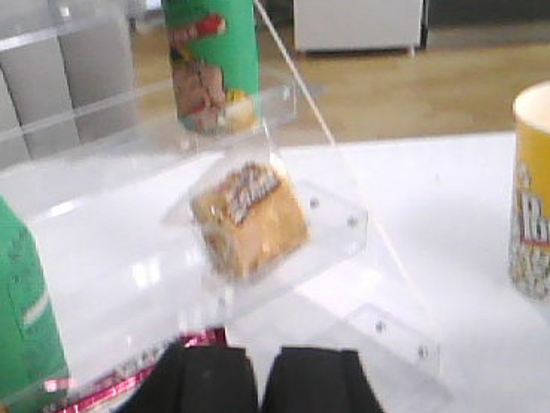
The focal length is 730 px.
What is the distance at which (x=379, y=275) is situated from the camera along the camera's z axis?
714 millimetres

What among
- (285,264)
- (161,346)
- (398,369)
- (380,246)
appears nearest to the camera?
(161,346)

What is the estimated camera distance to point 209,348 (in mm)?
110

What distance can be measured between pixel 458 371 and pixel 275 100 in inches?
10.41

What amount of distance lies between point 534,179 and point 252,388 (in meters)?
0.551

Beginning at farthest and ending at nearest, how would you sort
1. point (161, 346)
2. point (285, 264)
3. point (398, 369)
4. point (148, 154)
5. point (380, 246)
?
point (380, 246), point (398, 369), point (285, 264), point (148, 154), point (161, 346)

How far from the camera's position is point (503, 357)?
0.607 m

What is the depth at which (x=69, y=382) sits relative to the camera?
0.431 meters

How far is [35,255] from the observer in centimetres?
40.3

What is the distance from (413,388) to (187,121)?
0.275 meters

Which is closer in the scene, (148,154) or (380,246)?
(148,154)

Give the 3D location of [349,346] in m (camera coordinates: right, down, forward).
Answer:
(0.064, 0.121, 0.627)

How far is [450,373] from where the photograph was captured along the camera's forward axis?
0.594 metres

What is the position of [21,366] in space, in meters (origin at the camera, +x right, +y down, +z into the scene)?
(-0.143, 0.090, 0.410)

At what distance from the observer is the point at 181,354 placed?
0.108 m

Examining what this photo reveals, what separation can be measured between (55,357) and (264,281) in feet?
0.532

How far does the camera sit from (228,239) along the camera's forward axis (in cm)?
50.5

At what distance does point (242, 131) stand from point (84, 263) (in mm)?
298

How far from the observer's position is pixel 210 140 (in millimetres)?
537

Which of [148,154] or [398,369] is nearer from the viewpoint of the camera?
[148,154]

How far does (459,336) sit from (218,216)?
0.857 ft

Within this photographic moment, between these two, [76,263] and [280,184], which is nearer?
[280,184]

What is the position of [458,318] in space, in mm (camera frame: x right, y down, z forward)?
(163, 100, 653)
